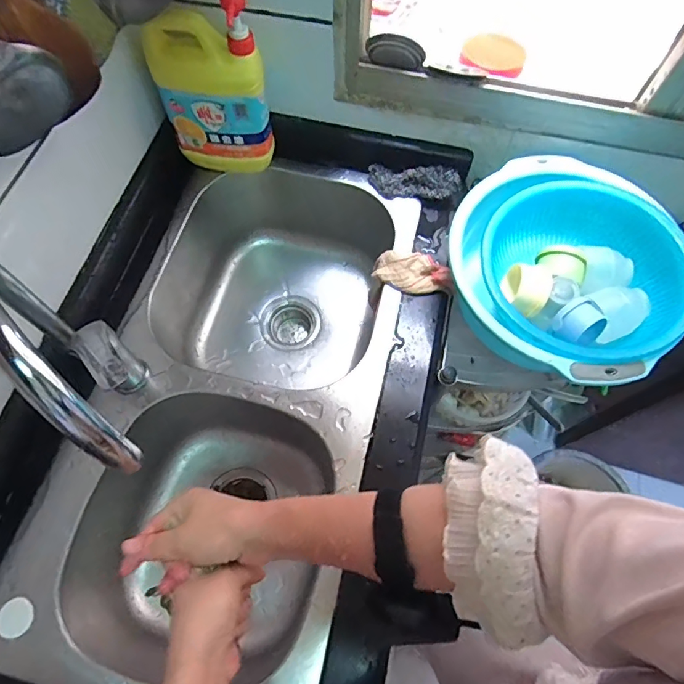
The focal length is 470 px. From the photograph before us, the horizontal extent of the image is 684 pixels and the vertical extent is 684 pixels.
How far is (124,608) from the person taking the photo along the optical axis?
613 millimetres

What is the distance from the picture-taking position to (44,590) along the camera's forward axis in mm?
524

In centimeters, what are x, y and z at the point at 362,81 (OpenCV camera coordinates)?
(2.9, -36.4, 65.3)

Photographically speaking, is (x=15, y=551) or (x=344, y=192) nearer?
(x=15, y=551)

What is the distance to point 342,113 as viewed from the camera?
698 mm

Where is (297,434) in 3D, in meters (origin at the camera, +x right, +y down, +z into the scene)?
(-0.067, 0.139, 0.706)

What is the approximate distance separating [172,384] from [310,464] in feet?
0.78

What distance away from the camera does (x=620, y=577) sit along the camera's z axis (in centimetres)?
22.8

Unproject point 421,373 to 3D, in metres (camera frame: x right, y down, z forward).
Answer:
(0.108, 0.043, 0.635)

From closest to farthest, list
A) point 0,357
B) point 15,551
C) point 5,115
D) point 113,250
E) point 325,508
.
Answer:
1. point 0,357
2. point 325,508
3. point 5,115
4. point 15,551
5. point 113,250

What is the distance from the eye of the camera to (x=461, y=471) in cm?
31.9

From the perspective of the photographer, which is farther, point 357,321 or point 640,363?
point 357,321

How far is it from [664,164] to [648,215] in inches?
4.27

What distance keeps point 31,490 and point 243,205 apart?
0.53m

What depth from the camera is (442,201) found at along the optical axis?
729mm

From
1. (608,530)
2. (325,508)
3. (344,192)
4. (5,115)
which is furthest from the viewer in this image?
(344,192)

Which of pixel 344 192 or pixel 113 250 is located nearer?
pixel 113 250

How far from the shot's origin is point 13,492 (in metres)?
0.57

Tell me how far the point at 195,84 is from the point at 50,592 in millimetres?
638

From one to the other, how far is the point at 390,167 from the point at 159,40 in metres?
0.35

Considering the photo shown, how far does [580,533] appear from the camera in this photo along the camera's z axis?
0.26 m

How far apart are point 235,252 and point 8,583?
23.27 inches

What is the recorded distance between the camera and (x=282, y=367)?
82.7 cm
